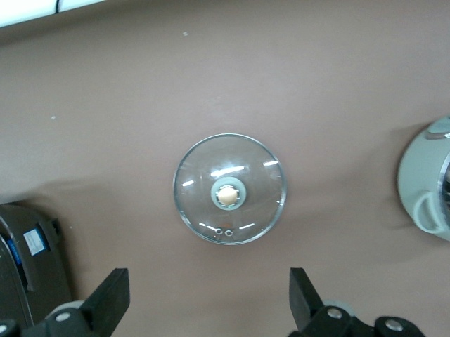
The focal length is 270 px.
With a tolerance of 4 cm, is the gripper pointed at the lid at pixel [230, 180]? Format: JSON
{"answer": true}
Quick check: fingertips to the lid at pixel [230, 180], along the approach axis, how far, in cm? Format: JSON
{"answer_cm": 38.4}
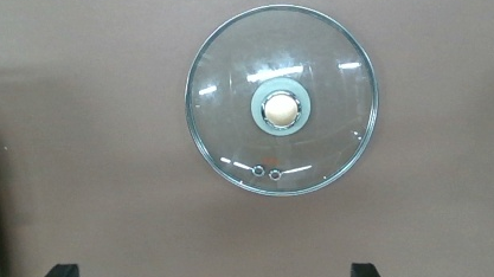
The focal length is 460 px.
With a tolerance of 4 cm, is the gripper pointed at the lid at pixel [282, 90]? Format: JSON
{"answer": false}
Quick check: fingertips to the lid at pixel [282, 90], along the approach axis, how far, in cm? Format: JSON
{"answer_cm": 37.1}
